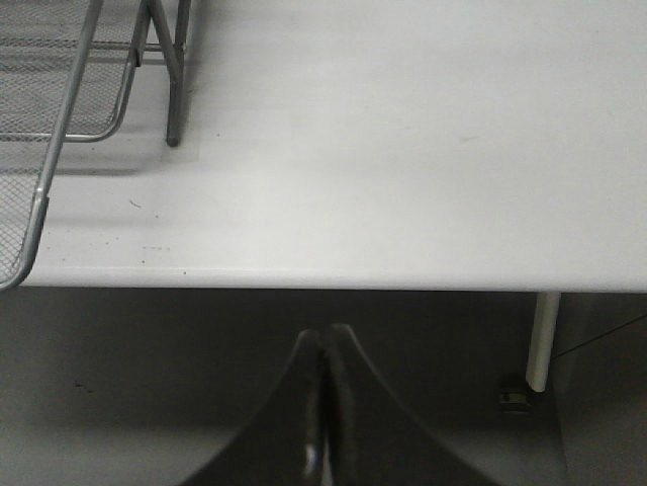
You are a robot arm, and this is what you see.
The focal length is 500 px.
Can you tell if the spot at pixel (131, 450) is more than 200 centimeters away from the camera? Format: JSON
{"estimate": false}
Guess how far the spot at pixel (330, 386) is from the lens. In cm, please. Format: JSON
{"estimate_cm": 9}
Could you tell me how far apart the spot at pixel (402, 350) and the spot at pixel (158, 312) really are (cm)? Format: JSON
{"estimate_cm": 54}
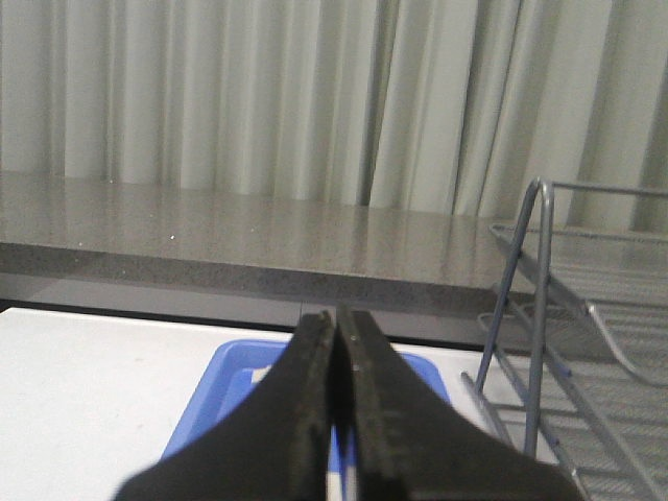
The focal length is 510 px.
Can you tell if the spot at pixel (496, 402) is more than 30 centimeters away from the camera? Format: JSON
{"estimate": true}
Guess how far the spot at pixel (271, 192) is from the lens. In cm, please. Format: JSON
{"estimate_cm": 134}
Could you tell me how far apart the spot at pixel (176, 144) and the spot at pixel (100, 370) really are (cm)? Format: JSON
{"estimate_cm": 80}
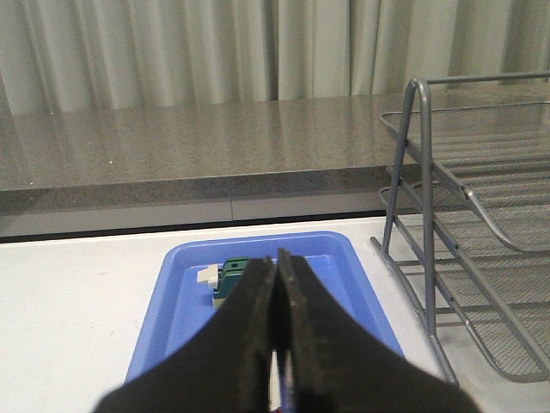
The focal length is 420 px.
Can you tell if the spot at pixel (70, 259) is more than 40 centimeters away from the camera? Format: JSON
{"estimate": true}
Guess how far the spot at pixel (106, 231) is from the lens. In cm, please. Format: JSON
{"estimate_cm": 73}
Could you tell me how far apart the spot at pixel (268, 354) and the spot at pixel (70, 259) really are (cm)? Format: JSON
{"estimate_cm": 66}
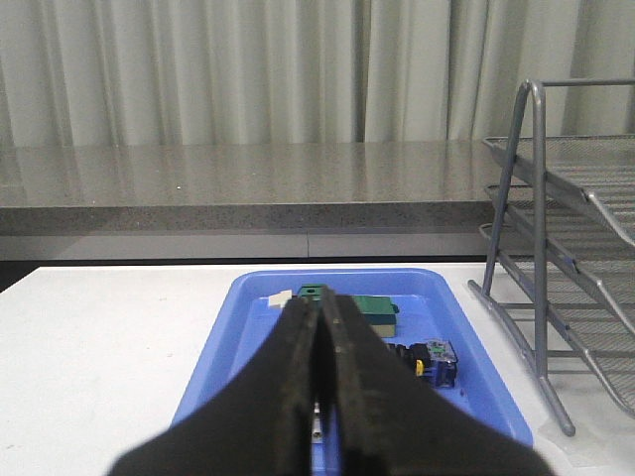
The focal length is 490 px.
Can you tell if the spot at pixel (533, 38) is more than 80 centimeters away from the camera? Format: JSON
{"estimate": true}
Guess how far the spot at pixel (249, 337) is from the lens. In cm, please. Format: JSON
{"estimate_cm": 54}
Could you tell me how far apart the spot at pixel (533, 38) and the spot at pixel (439, 30) really are (cm)? Format: JSON
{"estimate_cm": 25}
